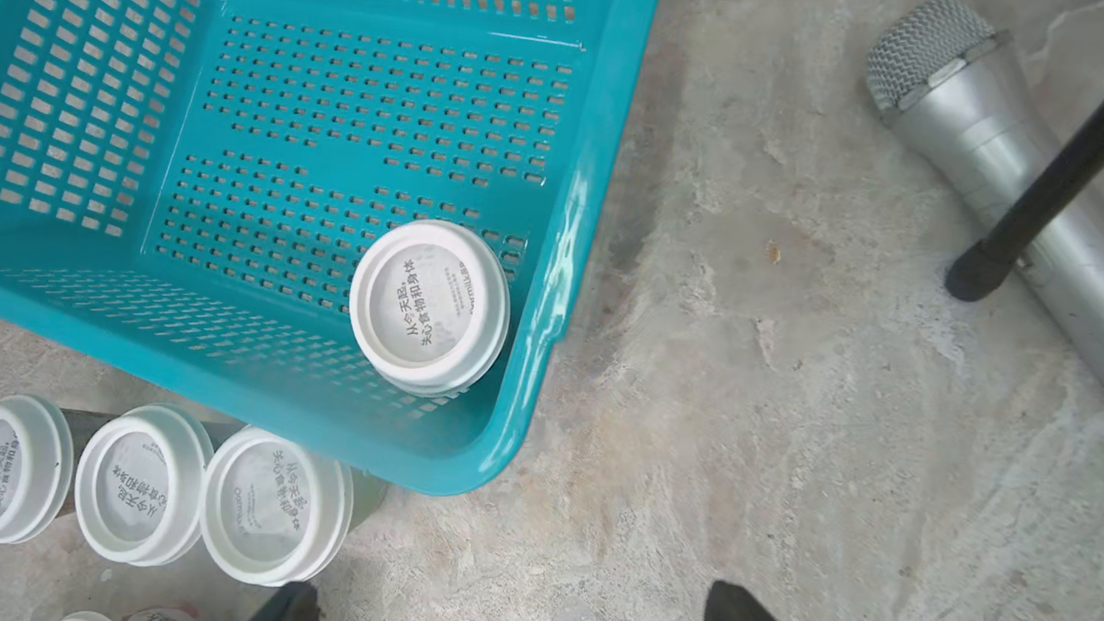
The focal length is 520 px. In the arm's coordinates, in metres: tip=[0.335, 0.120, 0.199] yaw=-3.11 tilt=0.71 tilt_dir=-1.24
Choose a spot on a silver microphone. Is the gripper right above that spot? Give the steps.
Silver microphone: pixel (1041, 266)
Spot straight below the gripper: (601, 487)
Offset right in the picture ≈ 0.188 m
Offset up in the picture ≈ 0.092 m
Picture right, in the arm's axes = (cos(yaw), sin(yaw)) = (cos(-3.11), sin(-3.11)) = (-1.000, -0.032)
Picture up, in the arm's axes = (-sin(yaw), cos(yaw)) = (0.032, -1.000)
Move = offset right · picture right + offset up · picture up = 0.188 · (-1.000, -0.032) + 0.092 · (0.032, -1.000) = (-0.185, -0.098) m
New position = tip + move = (0.335, 0.120) + (-0.185, -0.098) = (0.150, 0.022) m
Distance to move = √((-0.185)² + (-0.098)²) = 0.209 m
Lined up (within 0.02 m)? 0.209 ≥ 0.02, so no
